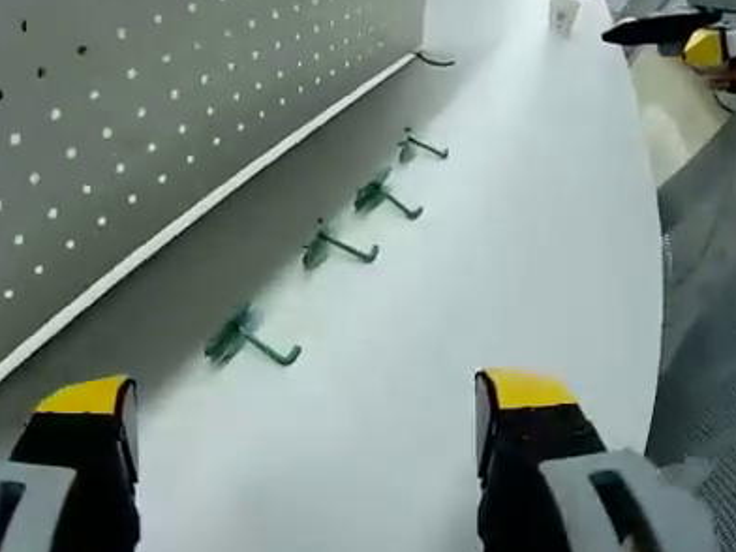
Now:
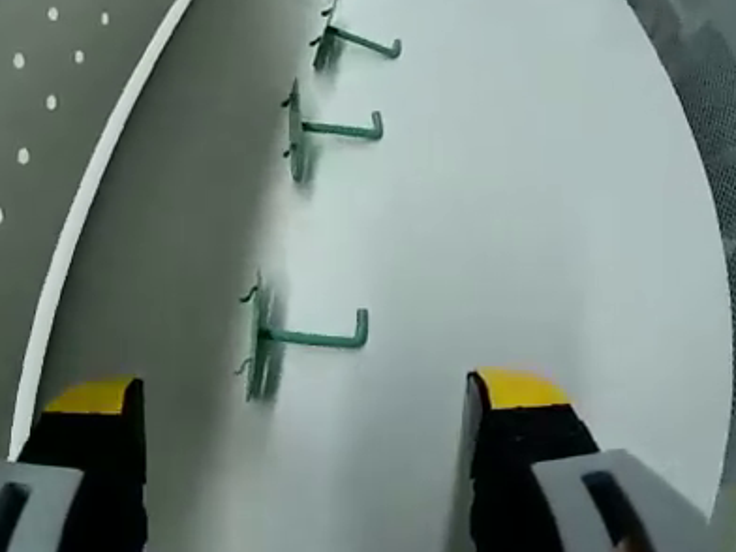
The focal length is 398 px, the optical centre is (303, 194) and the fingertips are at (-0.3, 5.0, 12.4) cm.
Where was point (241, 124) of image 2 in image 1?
[281, 228]
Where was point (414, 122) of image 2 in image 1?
[409, 260]
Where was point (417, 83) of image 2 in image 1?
[428, 238]
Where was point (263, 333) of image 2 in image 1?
[236, 327]
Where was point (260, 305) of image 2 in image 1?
[244, 316]
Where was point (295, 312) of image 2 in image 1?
[261, 331]
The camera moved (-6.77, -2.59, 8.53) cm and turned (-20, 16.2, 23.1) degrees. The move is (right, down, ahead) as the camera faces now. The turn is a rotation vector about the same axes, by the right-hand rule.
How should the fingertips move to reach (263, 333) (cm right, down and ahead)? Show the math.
Same point in image 1: (236, 327)
Lens distortion: small
With the camera's turn undone = (236, 327) rotated by (20, -16.2, -23.1) degrees = (155, 229)
Disparity in x = 155 − 263 = -108 px
Pixels from centre = 155 − 303 = -148 px
Depth = (focal length × move right − pixels from centre × move ahead) ÷ disparity = (398 × (-6.77) − (-148) × 8.53) ÷ (-108) = (-2694.46 − (-1262.44)) ÷ (-108) = -1432.02 ÷ (-108) = 13.3 cm
Right of the camera ≈ -1.4 cm
Down from the camera ≈ 4.8 cm
From the fingertips = (right, down, depth) − fingertips = (-1.4, 4.8, 13.3) − (-0.3, 5.0, 12.4) = (-1.1, -0.2, 0.9) cm
Between the fingers? maybe
